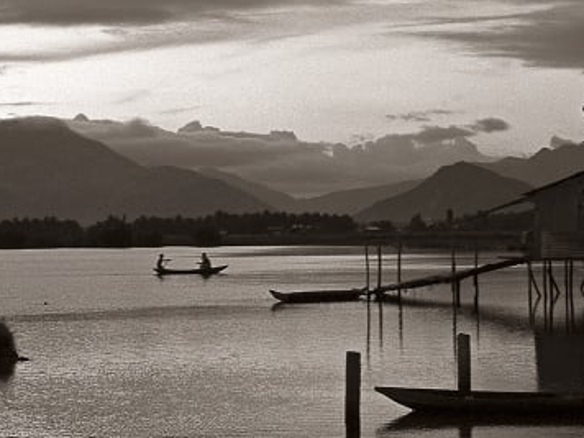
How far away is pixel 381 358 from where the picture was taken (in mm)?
54035

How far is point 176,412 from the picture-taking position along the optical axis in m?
38.1

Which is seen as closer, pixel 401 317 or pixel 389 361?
pixel 389 361

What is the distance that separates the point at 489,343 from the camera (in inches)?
2397

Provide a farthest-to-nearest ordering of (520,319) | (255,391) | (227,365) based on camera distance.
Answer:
(520,319) → (227,365) → (255,391)

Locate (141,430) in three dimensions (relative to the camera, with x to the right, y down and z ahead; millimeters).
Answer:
(-3475, 4898, 34837)

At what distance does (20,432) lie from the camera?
1363 inches

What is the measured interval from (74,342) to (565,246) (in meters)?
24.1

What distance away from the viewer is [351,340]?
62672mm

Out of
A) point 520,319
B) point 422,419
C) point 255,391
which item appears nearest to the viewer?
point 422,419

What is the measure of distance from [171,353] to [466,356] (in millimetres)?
22302

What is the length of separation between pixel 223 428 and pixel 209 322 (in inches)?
1645

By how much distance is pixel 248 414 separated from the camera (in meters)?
37.8

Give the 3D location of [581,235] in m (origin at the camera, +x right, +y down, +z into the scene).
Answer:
(13.40, 0.74, 71.19)

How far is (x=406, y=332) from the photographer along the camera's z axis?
6736 cm

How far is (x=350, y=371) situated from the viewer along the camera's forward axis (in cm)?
3333

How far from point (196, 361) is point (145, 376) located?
579 cm

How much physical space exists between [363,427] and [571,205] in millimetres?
39425

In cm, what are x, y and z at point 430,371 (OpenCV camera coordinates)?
(446, 493, 4943)

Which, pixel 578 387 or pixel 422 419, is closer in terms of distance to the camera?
pixel 422 419

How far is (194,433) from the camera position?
34152mm

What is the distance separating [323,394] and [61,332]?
28785mm
